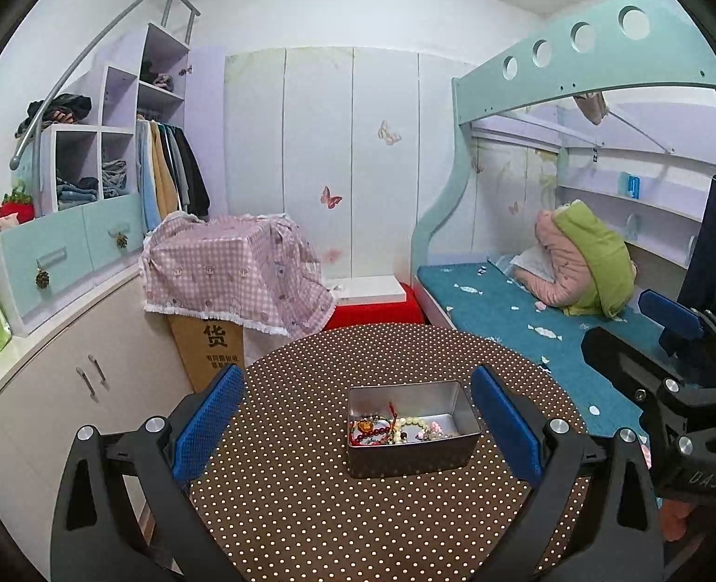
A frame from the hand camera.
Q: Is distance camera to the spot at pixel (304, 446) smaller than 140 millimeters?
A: no
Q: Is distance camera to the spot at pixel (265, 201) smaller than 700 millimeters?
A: no
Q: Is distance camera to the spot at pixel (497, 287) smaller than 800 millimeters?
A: no
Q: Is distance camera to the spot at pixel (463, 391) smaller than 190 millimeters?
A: no
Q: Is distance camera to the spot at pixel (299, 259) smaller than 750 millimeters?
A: no
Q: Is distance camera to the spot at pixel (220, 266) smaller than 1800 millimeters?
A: yes
